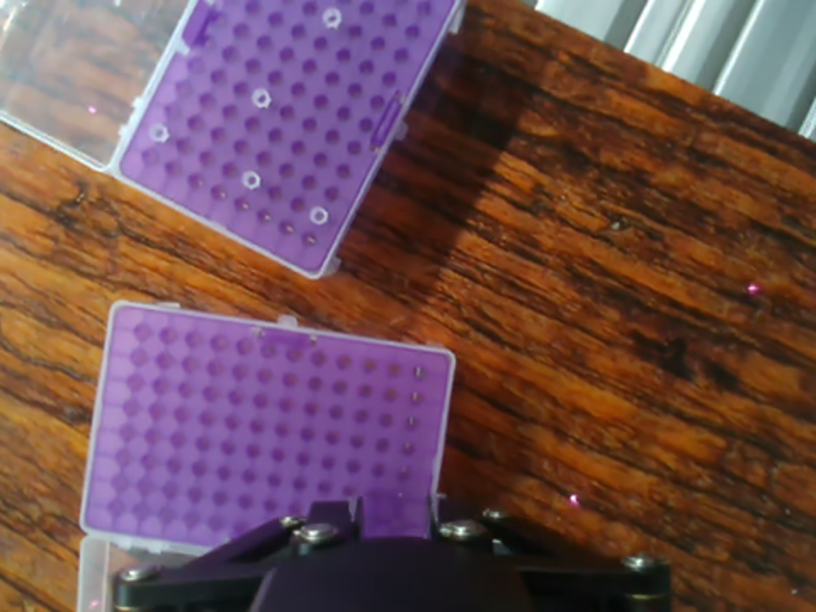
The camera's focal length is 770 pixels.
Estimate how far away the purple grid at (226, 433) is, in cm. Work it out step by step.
True size ≈ 12.3 cm
Opposite edges: (99, 415), (437, 465)
Apparent size = sqrt((437 - 99)^2 + (465 - 415)^2) = 342 px
Distance = focal length * true size / apparent size = 770 * 12.3 / 342 = 27.7 cm
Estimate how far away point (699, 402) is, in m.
0.312
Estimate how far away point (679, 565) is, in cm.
31.2
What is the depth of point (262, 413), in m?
0.277
